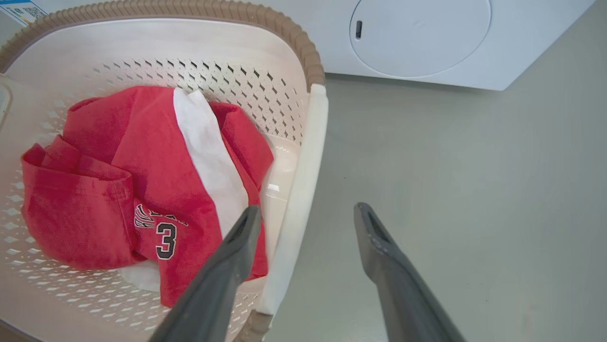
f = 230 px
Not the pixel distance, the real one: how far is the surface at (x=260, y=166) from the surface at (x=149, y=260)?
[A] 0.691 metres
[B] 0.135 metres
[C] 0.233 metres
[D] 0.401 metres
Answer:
B
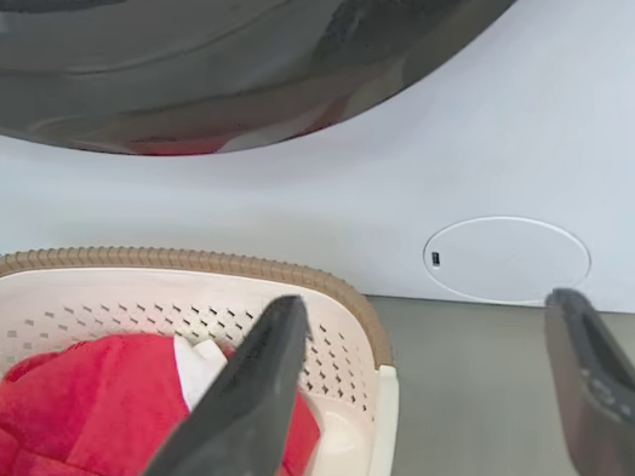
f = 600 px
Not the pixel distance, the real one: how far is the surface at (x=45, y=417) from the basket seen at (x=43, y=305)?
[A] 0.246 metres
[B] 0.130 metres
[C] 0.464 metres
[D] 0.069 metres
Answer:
D
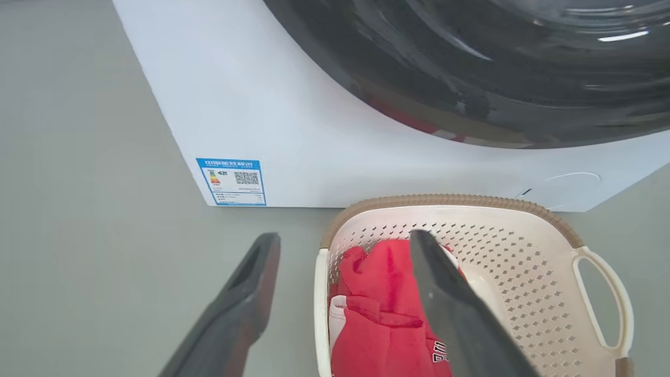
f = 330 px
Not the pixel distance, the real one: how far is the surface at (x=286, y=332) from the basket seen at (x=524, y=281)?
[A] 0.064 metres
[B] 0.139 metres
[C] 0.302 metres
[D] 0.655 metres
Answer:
C
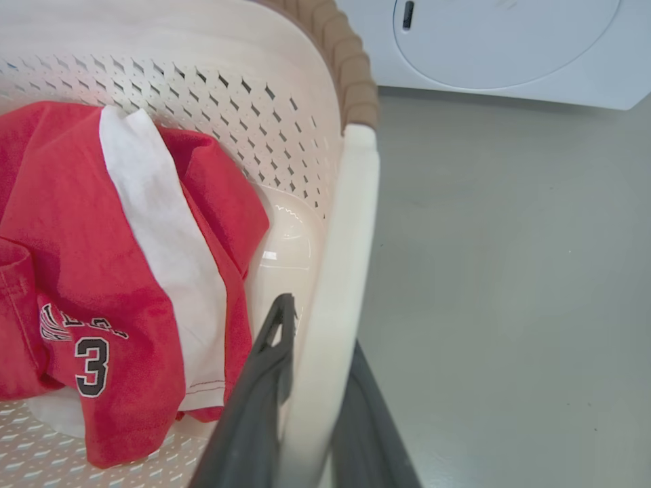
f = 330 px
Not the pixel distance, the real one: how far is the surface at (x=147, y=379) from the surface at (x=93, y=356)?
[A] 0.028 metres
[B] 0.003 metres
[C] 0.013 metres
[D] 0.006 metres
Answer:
A
